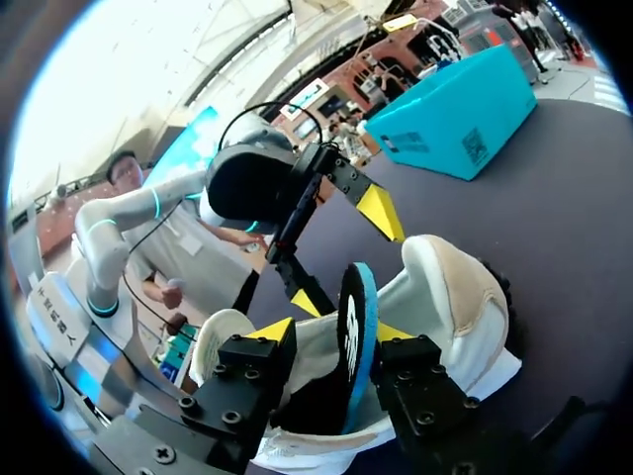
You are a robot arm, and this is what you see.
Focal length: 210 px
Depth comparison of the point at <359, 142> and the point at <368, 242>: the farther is the point at <359, 142>.
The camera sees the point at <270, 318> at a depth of 46.0 centimeters.
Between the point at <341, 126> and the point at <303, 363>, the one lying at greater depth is the point at <341, 126>.
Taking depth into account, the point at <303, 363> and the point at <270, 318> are 37.6 centimeters apart.
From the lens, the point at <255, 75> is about 428.7 centimeters away.
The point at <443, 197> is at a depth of 28.6 centimeters.
